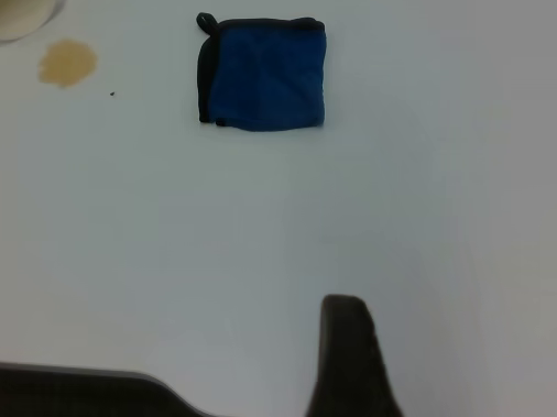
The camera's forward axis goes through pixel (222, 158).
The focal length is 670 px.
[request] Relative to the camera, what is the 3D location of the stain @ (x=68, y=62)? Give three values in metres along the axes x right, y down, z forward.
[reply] (-0.140, -0.088, 0.609)
